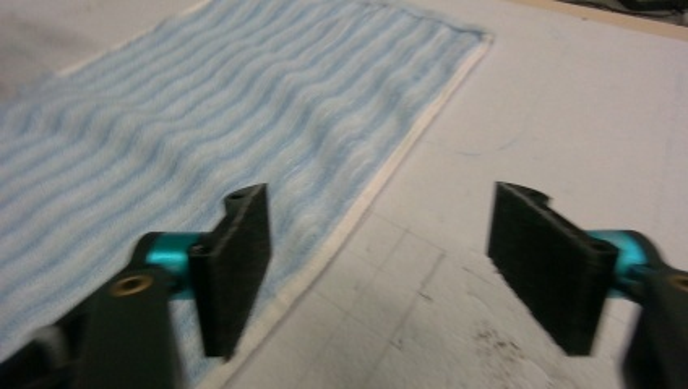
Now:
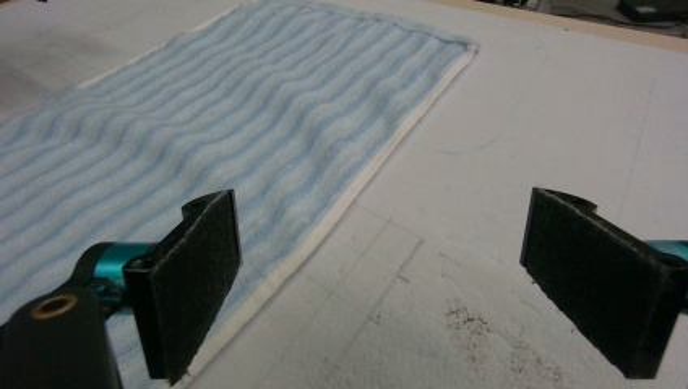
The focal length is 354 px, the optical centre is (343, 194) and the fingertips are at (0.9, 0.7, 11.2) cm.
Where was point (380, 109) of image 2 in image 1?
[391, 105]
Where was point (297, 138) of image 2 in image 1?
[303, 136]
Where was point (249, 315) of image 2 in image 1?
[256, 341]
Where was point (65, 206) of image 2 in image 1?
[45, 212]
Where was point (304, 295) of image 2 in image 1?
[317, 317]
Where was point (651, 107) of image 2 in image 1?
[679, 105]
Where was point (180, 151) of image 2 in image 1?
[174, 150]
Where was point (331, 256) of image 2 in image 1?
[346, 272]
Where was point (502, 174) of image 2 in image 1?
[526, 178]
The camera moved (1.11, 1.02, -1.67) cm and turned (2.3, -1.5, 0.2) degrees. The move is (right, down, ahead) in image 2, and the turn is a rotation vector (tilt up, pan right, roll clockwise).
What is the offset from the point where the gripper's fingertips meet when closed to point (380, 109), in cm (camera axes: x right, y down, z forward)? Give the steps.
In image 1: (391, 105)
Lens distortion: small
With the camera's turn undone = (391, 105) rotated by (-2.3, 1.5, -0.2) degrees = (400, 119)
Disparity in x = 400 - 380 = 20 px
Pixels from centre = 400 - 343 = 57 px
Depth = (focal length × move right - pixels from centre × move ahead) / disparity = (354 × 1.11 - 57 × (-1.67)) / 20 = (392.94 - (-95.19)) / 20 = 488.13 / 20 = 24.4 cm
Right of the camera = (x - centre x) × depth / focal length = (380 - 343) × 24.4 / 354 = 2.6 cm
Down from the camera = (y - centre y) × depth / focal length = (109 - 194) × 24.4 / 354 = -5.9 cm
Offset = (right, down, depth) - fingertips = (2.6, -5.9, 24.4) - (0.9, 0.7, 11.2) = (1.7, -6.6, 13.2) cm
Between the fingers? no
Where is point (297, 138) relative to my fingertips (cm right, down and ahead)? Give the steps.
In image 1: (303, 136)
Lens distortion: small
With the camera's turn undone = (303, 136) rotated by (-2.3, 1.5, -0.2) degrees = (312, 151)
Disparity in x = 312 - 297 = 15 px
Pixels from centre = 312 - 343 = -31 px
Depth = (focal length × move right - pixels from centre × move ahead) / disparity = (354 × 1.11 - (-31) × (-1.67)) / 15 = (392.94 - 51.77) / 15 = 341.17 / 15 = 22.7 cm
Right of the camera = (x - centre x) × depth / focal length = (297 - 343) × 22.7 / 354 = -2.9 cm
Down from the camera = (y - centre y) × depth / focal length = (138 - 194) × 22.7 / 354 = -3.6 cm
Offset = (right, down, depth) - fingertips = (-2.9, -3.6, 22.7) - (0.9, 0.7, 11.2) = (-3.8, -4.3, 11.5) cm
Between the fingers? no
